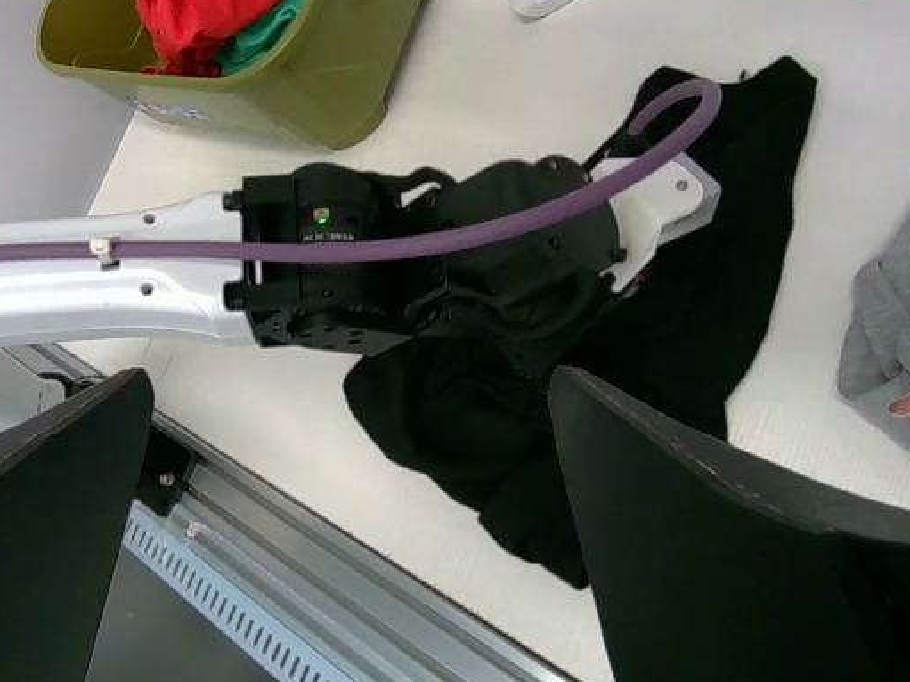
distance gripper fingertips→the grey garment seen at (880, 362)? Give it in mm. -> 406 mm
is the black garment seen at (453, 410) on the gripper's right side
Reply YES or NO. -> YES
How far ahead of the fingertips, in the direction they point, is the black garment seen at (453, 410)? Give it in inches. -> 7.2 in
